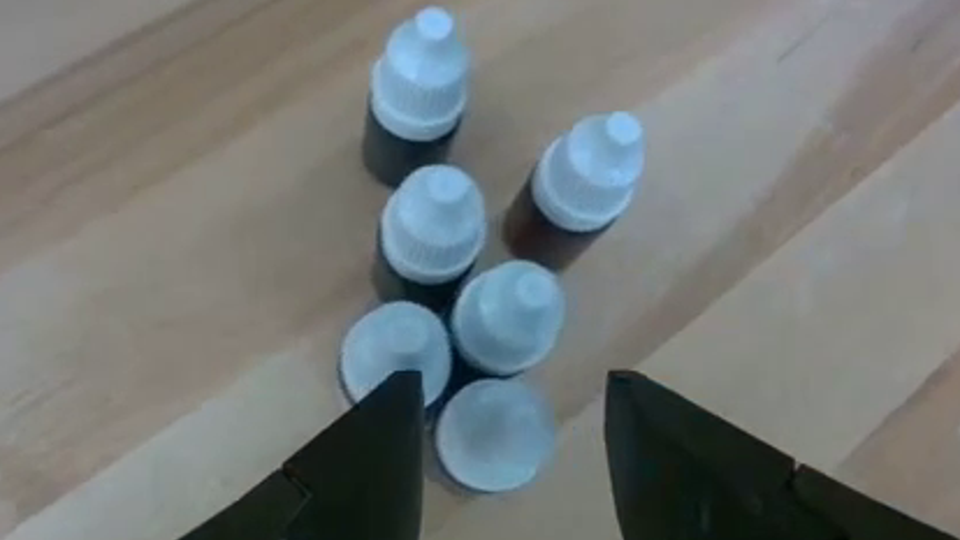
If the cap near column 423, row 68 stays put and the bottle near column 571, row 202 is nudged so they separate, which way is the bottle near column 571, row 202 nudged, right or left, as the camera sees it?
right

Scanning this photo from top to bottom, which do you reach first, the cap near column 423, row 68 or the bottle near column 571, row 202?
the cap

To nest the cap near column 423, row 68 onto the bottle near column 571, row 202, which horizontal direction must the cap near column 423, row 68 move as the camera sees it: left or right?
right

